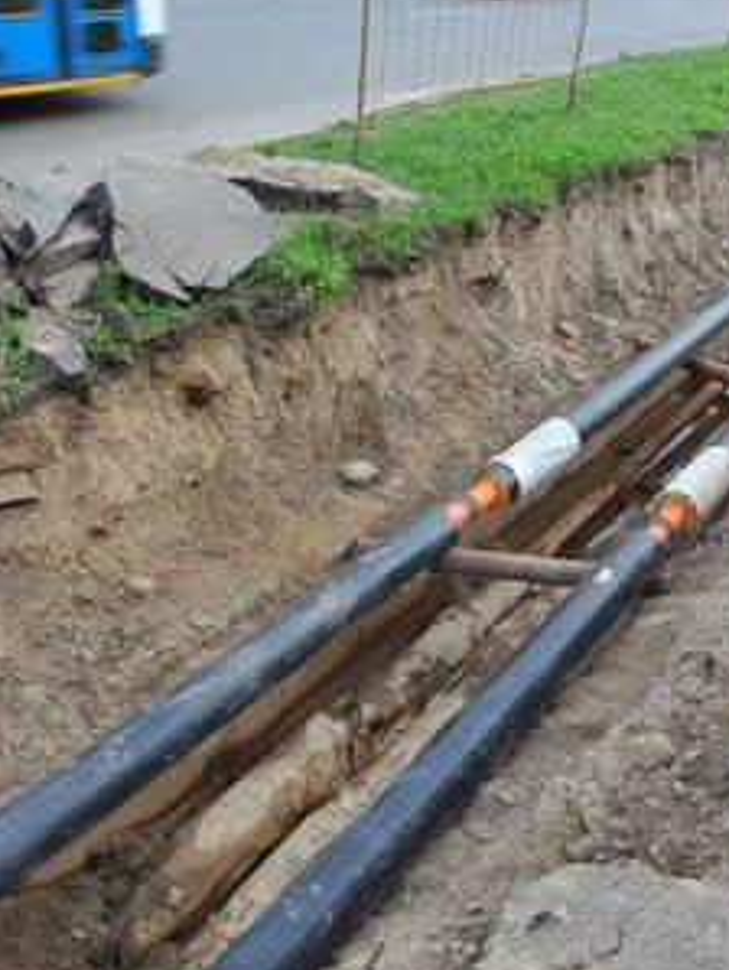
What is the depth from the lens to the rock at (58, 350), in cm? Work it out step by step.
Edge pixels: (22, 321), (88, 370)
True size across the view ~ 33.2 cm
Size in pixels = sqrt((88 - 22)**2 + (370 - 321)**2) = 82 px
Focal length ~ 1050 px
Distance = focal length * true size / size in pixels = 1050 * 33.2 / 82 = 425.1 cm
